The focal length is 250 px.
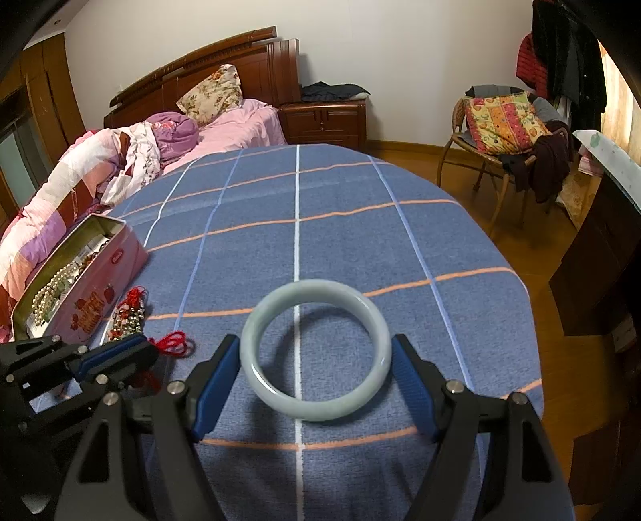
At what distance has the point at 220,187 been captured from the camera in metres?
0.28

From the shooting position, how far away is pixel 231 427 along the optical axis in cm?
11.3

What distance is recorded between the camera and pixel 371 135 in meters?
1.64

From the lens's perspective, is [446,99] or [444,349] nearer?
[444,349]

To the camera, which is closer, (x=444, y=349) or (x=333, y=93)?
(x=444, y=349)

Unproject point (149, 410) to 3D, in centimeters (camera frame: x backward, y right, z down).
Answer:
(-6.2, -5.7, 4.7)

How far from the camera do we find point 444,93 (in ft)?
4.04

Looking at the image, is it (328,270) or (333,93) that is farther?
(333,93)

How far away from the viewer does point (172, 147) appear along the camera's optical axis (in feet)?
2.82

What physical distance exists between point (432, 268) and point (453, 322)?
0.04m

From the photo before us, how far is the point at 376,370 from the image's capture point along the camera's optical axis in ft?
0.33

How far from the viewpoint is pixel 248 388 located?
5.08 inches

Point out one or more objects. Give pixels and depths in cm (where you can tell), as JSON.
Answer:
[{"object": "blue checked tablecloth", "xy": [341, 240], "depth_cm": 19.4}, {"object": "pale jade bangle", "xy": [317, 353]}]

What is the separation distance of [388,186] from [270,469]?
0.25 m

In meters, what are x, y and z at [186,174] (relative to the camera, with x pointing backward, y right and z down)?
(-0.326, -0.197, -0.155)

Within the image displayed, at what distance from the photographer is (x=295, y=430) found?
0.361ft

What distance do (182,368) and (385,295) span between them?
14.4cm

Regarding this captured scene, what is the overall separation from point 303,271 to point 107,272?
19.0 centimetres
